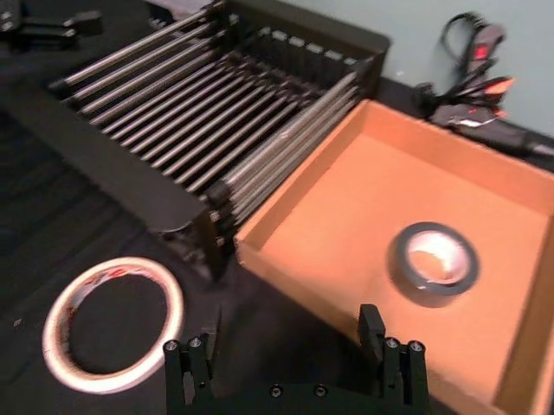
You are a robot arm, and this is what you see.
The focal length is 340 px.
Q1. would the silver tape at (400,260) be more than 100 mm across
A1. No.

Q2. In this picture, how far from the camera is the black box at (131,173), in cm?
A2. About 21.3 cm.

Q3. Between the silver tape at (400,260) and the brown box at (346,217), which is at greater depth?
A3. The brown box.

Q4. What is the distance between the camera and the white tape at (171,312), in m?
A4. About 0.238 m.

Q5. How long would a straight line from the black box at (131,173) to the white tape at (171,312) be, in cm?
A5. About 9.9 cm.

